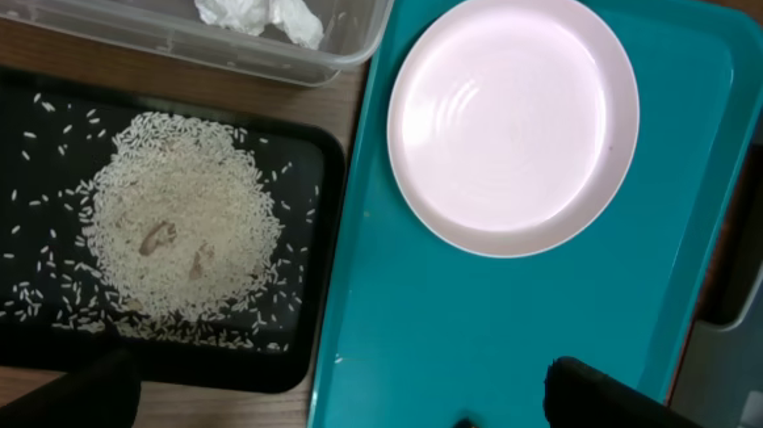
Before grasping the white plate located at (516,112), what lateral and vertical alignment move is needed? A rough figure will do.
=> Right: 5 inches; up: 0 inches.
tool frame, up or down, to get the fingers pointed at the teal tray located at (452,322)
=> Down.
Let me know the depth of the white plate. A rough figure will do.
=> About 12 inches.
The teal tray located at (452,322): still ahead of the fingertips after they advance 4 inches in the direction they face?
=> Yes.
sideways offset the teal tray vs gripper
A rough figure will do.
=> Right: 3 inches.
